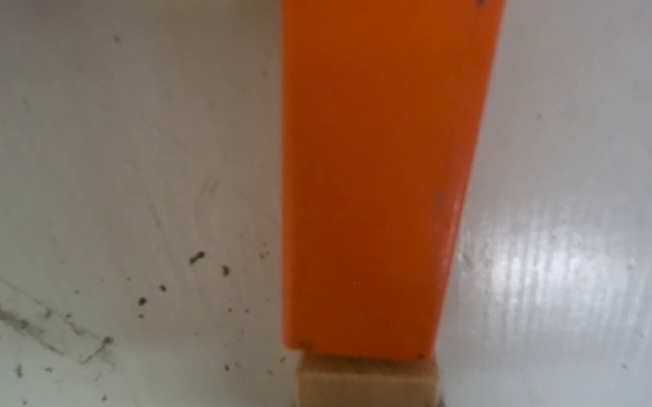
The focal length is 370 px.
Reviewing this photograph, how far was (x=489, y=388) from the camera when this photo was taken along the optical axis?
3.33 inches

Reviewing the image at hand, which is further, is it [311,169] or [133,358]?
[133,358]

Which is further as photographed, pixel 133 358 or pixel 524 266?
pixel 133 358

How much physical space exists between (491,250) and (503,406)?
0.042 m

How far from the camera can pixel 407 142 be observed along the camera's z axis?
0.053 m

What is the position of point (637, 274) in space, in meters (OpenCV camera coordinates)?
(0.065, 0.014, 0.069)

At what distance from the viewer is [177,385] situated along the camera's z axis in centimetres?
9.6

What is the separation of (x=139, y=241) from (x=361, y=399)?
0.056 metres

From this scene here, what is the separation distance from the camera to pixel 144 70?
7.0 cm

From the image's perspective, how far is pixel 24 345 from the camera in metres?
0.098

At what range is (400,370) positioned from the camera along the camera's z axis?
6.9 centimetres

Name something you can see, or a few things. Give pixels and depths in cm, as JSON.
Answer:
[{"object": "plain wood block", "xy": [363, 390], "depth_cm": 7.0}, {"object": "orange block", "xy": [382, 151], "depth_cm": 5.4}]

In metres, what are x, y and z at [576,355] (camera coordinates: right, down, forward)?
(0.059, 0.033, 0.078)

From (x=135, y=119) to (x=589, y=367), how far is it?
0.361 ft

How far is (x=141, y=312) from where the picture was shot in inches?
3.52

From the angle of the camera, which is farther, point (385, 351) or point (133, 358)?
point (133, 358)

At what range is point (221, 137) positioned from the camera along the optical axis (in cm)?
7.2

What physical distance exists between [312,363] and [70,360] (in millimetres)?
67
